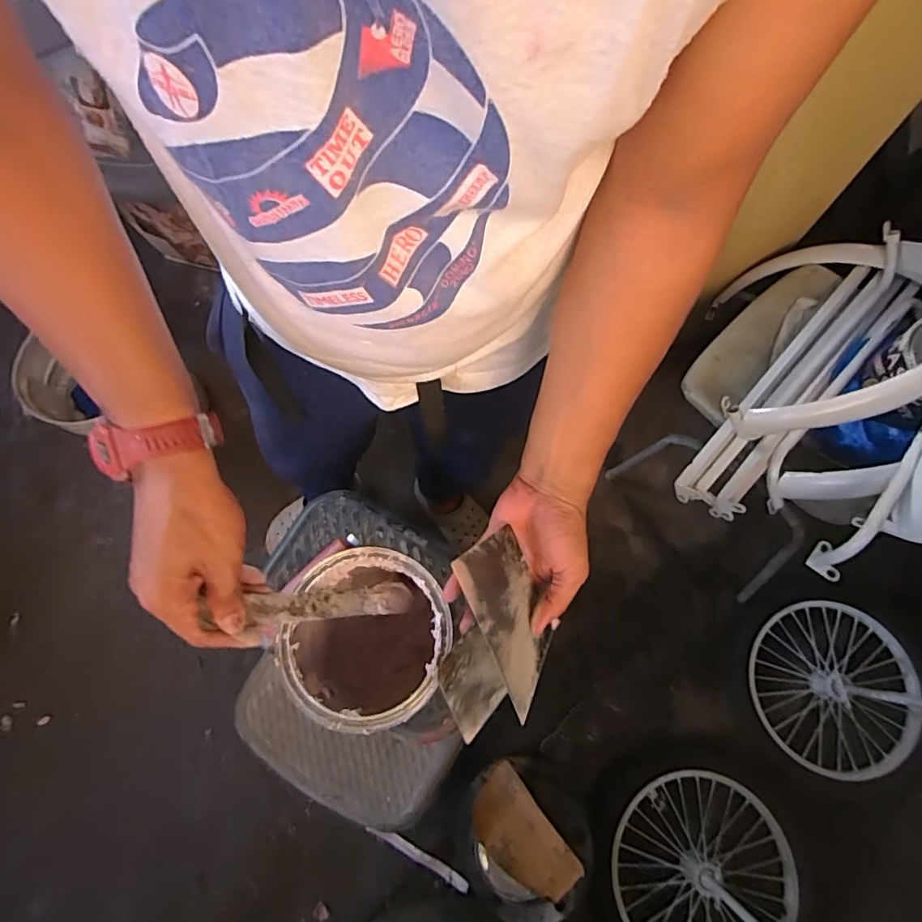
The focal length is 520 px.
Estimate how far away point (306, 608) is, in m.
0.483
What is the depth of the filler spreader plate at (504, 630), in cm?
44.2
